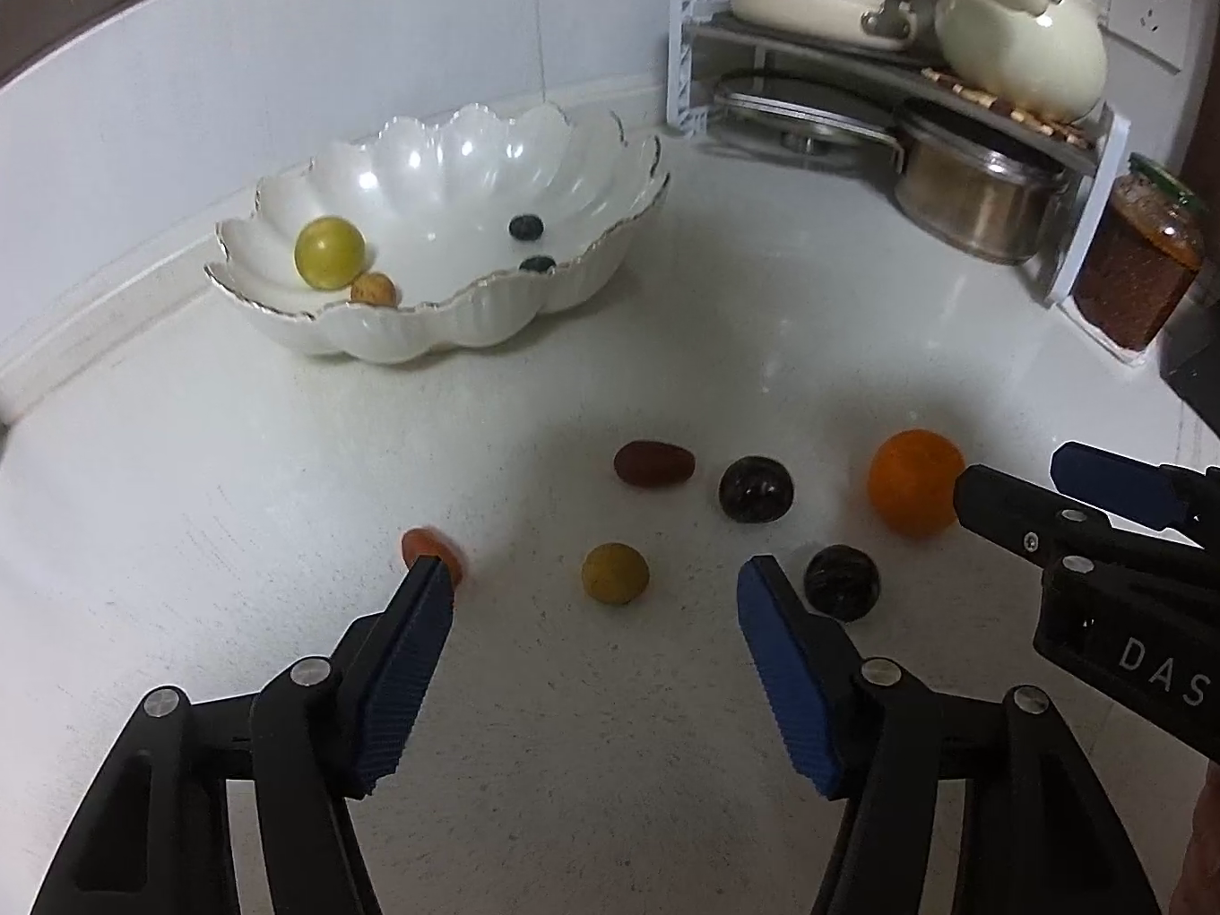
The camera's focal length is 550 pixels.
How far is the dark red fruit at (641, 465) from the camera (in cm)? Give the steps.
Physical size ≈ 3.4 cm
Endpoints: (612, 465), (696, 465)
Size in pixels = 696 − 612 = 84 px
Depth = focal length × physical size ÷ size in pixels = 550 × 3.4 ÷ 84 = 22.3 cm
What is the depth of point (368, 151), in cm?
36.9
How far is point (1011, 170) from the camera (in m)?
0.29
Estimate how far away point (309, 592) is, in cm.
19.3
